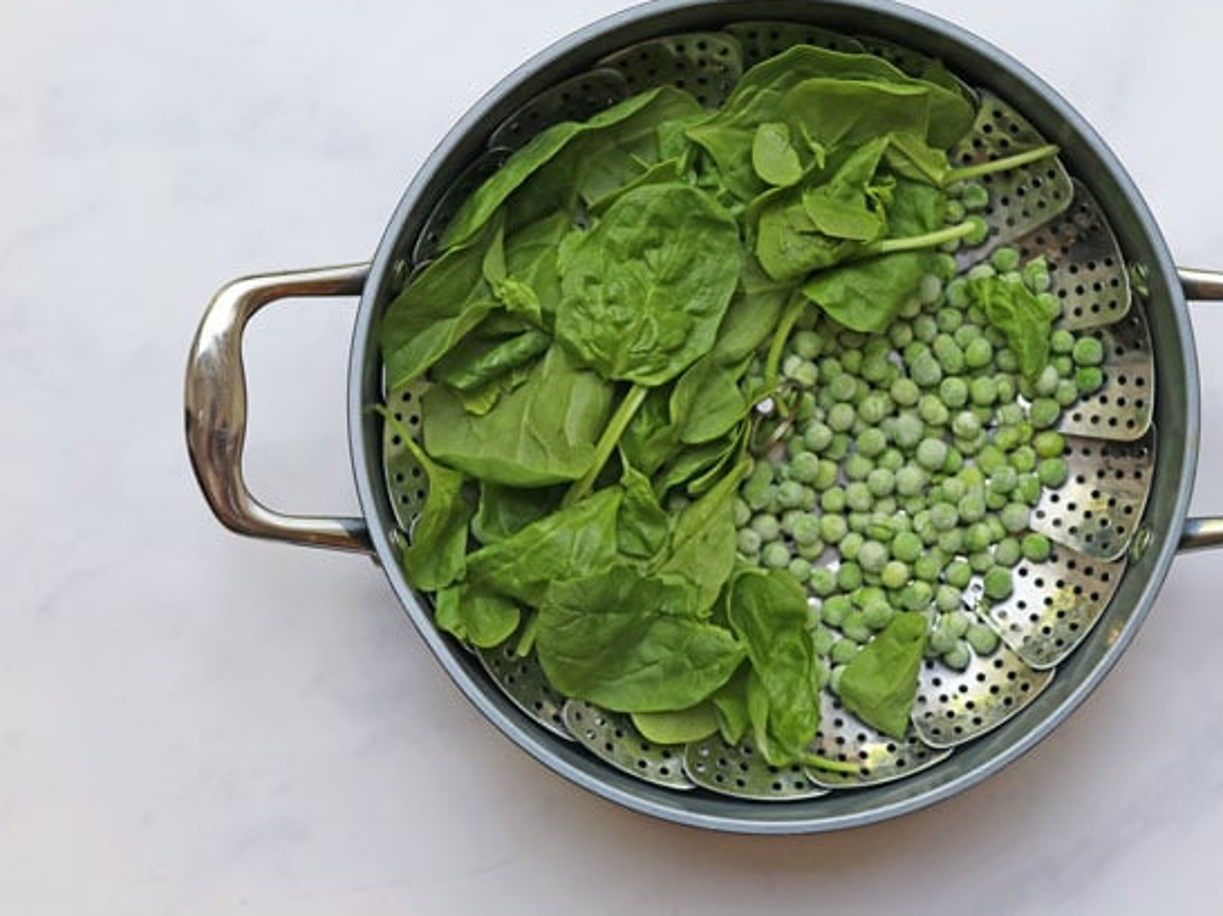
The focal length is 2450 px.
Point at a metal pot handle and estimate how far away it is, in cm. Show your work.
Pixel: (234, 408)
Edge pixels: (247, 278), (256, 536)
Apparent span = √((256 - 247)² + (536 - 278)²) = 258 px
Physical span ≈ 7.6 cm
Distance = focal length · physical span / apparent span = 2450 · 7.6 / 258 = 72.2 cm
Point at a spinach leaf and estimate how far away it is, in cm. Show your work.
Pixel: (632, 643)
Edge pixels: (538, 623), (735, 666)
Apparent span = √((735 - 538)² + (666 - 623)²) = 202 px
Physical span ≈ 6.3 cm
Distance = focal length · physical span / apparent span = 2450 · 6.3 / 202 = 76.4 cm
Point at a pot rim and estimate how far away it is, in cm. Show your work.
Pixel: (1154, 516)
Edge pixels: (475, 106), (1087, 697)
Apparent span = √((1087 - 475)² + (697 - 106)²) = 851 px
Physical span ≈ 26.3 cm
Distance = focal length · physical span / apparent span = 2450 · 26.3 / 851 = 75.7 cm
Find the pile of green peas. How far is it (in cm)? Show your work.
Pixel: (917, 466)
Edge pixels: (823, 673), (1015, 251)
Apparent span = √((1015 - 823)² + (673 - 251)²) = 464 px
Physical span ≈ 15.3 cm
Distance = focal length · physical span / apparent span = 2450 · 15.3 / 464 = 80.8 cm
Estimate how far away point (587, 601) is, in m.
0.750
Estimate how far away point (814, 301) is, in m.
0.781
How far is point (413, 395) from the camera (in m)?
0.777
